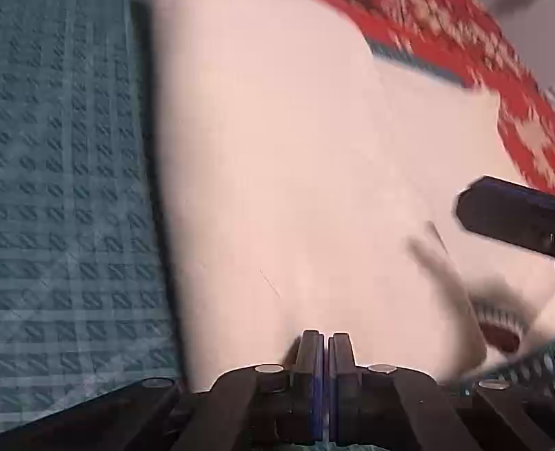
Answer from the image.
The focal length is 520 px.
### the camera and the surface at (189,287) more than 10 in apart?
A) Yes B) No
B

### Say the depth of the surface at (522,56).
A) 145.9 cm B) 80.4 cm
A

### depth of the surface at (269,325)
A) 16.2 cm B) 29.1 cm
A

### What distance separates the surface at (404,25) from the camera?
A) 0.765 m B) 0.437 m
B

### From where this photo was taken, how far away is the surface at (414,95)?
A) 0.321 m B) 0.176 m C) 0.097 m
A

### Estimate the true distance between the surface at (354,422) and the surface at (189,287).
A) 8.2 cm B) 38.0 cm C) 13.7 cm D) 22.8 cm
A

